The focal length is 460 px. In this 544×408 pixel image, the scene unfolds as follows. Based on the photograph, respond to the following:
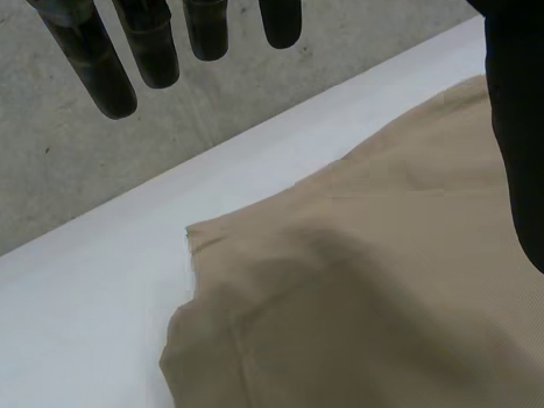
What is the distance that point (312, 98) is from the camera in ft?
2.515

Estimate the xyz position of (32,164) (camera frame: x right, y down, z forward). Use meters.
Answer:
(-0.323, -0.052, 0.634)

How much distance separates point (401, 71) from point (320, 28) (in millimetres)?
156

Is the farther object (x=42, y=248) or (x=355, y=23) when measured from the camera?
(x=355, y=23)

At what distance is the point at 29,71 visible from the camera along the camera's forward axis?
2.008ft

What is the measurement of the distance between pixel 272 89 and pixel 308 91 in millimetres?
66

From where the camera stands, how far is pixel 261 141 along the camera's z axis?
655 mm

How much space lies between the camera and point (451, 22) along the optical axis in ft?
2.845

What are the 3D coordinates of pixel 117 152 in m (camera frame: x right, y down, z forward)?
(-0.223, -0.075, 0.674)

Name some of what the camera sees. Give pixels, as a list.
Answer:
- cloth (388, 379)

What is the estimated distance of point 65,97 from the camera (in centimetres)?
63.4

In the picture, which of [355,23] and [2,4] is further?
[355,23]

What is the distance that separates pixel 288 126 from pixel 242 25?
17.7cm

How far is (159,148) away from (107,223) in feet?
0.537

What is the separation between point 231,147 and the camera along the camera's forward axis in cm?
68.6

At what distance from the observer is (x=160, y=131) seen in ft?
2.275

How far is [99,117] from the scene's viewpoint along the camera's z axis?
0.657 m
